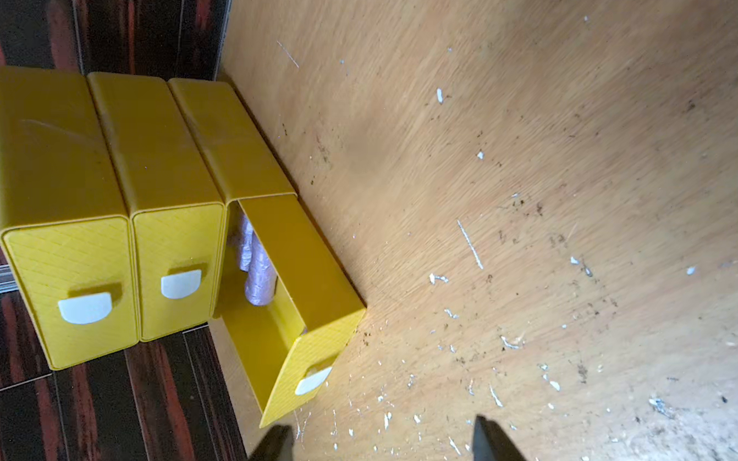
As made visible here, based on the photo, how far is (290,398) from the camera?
14.87 inches

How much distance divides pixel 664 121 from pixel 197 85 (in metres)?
0.448

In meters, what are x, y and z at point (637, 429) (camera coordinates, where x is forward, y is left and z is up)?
(0.168, -0.124, -0.086)

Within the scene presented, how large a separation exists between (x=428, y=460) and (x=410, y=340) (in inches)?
3.59

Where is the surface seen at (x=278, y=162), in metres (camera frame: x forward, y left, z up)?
(0.413, 0.100, 0.071)

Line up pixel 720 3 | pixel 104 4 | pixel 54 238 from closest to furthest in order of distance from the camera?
1. pixel 720 3
2. pixel 54 238
3. pixel 104 4

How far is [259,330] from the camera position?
441 mm

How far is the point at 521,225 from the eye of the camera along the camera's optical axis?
198 millimetres

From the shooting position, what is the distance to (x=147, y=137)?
34.9 cm

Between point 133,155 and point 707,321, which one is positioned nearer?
point 707,321

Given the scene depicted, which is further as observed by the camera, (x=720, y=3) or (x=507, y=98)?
(x=507, y=98)

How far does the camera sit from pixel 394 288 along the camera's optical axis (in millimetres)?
289

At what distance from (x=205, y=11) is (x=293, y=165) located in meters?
0.274

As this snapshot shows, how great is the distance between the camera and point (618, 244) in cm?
16.3

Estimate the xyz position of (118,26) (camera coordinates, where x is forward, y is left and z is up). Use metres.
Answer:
(0.460, 0.308, 0.234)

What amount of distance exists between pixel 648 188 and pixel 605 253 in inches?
1.24

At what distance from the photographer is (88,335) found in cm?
35.0

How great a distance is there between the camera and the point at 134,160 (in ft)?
1.070

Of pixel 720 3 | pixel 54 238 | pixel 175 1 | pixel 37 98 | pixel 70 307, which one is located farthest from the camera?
pixel 175 1

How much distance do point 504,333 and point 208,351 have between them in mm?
783

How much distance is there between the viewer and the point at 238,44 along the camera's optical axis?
0.448 meters

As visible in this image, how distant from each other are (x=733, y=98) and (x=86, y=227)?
373 millimetres

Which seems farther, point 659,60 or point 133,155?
point 133,155
